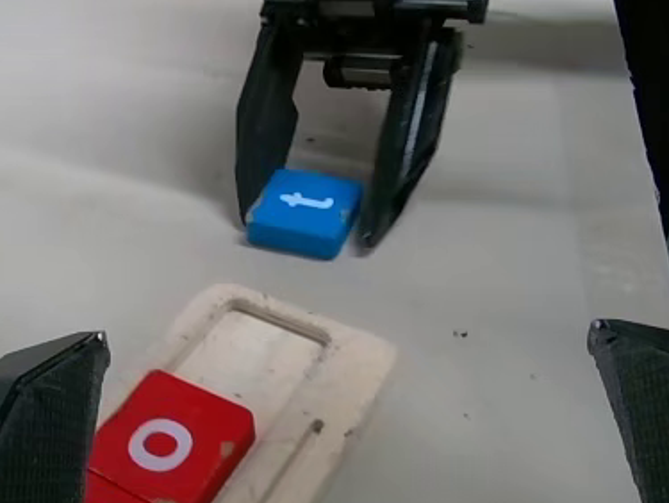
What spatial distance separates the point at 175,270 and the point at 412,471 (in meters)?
0.096

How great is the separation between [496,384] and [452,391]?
0.012 m

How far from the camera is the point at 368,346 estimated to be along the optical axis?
0.188m

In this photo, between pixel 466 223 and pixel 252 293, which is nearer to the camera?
pixel 252 293

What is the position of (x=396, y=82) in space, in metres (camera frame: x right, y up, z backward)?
(0.020, 0.054, -0.233)

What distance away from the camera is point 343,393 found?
17.5cm

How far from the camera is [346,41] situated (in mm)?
249

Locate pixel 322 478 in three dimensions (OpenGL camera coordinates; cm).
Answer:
(-0.3, -5.1, -15.6)

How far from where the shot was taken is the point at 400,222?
0.767ft

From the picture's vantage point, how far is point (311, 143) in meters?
0.269

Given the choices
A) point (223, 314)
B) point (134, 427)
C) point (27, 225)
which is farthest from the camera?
point (27, 225)

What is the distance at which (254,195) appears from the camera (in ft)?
0.753

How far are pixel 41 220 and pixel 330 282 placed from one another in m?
0.100

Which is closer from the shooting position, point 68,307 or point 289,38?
point 68,307

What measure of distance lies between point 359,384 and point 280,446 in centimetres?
2.8

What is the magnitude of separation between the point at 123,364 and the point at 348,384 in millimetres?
60

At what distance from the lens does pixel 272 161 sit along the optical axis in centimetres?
24.0

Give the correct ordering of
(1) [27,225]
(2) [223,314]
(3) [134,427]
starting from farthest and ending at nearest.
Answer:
(1) [27,225] > (2) [223,314] > (3) [134,427]

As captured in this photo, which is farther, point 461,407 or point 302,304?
point 302,304

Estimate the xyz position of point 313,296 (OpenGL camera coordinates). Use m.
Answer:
(-0.006, -0.013, -0.205)

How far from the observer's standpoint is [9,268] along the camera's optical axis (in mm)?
211

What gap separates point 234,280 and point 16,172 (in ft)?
0.335

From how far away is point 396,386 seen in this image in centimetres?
18.0
